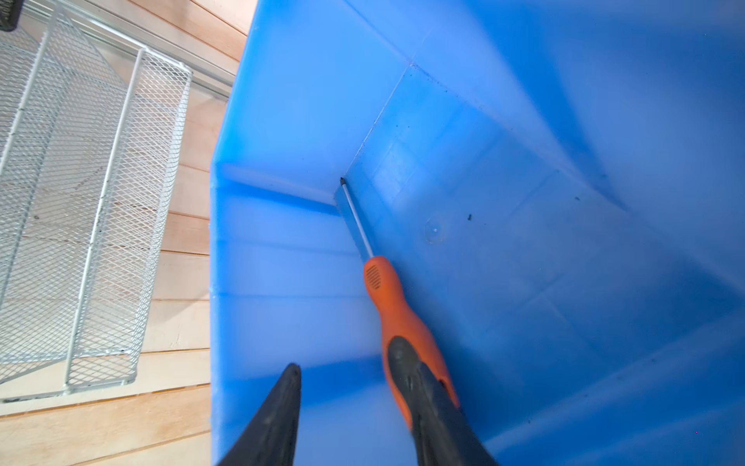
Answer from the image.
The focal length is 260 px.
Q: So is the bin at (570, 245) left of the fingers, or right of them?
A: right
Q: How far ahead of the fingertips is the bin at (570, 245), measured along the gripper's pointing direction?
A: 0.029 metres
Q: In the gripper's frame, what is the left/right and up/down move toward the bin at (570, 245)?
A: 0.088 metres right, 0.034 metres up
